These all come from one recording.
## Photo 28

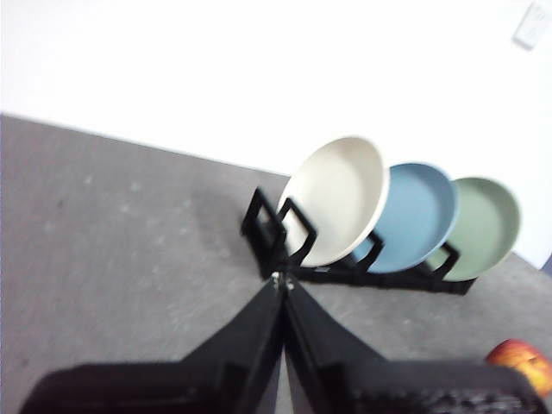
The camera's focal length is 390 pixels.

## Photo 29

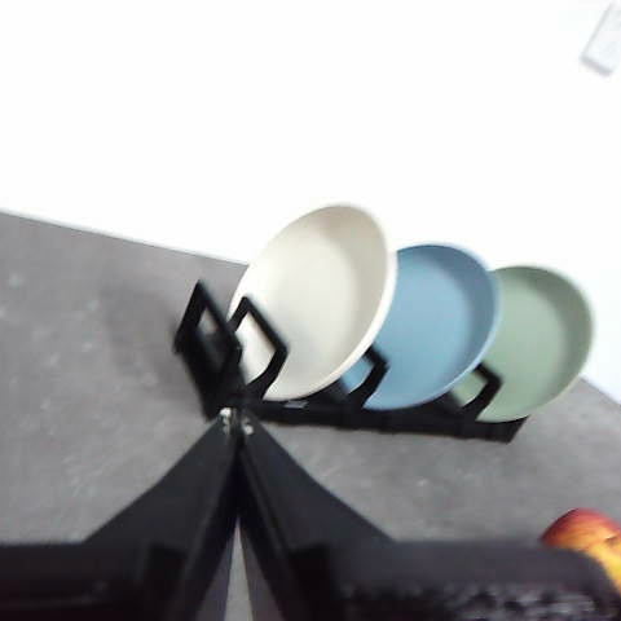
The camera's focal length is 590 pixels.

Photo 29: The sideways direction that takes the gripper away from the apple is left.
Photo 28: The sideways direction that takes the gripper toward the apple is right.
